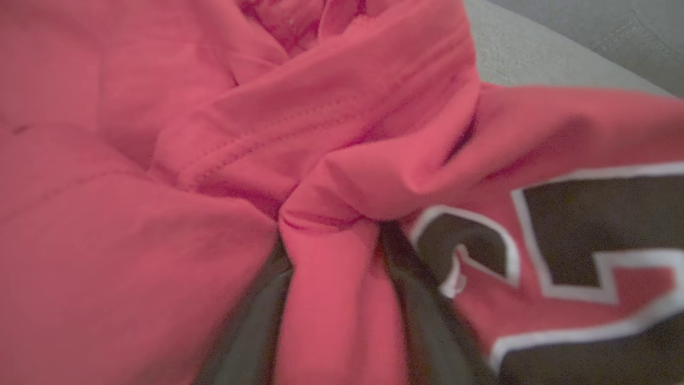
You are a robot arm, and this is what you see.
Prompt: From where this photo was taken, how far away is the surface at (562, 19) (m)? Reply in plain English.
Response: About 0.308 meters.

